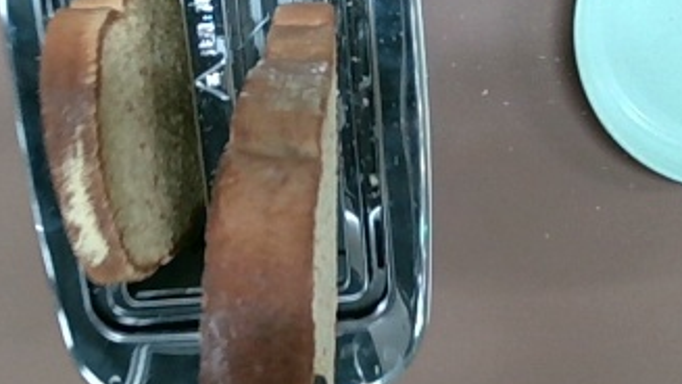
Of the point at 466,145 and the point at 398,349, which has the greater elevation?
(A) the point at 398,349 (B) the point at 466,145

A

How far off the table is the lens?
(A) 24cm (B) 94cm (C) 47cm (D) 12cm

C

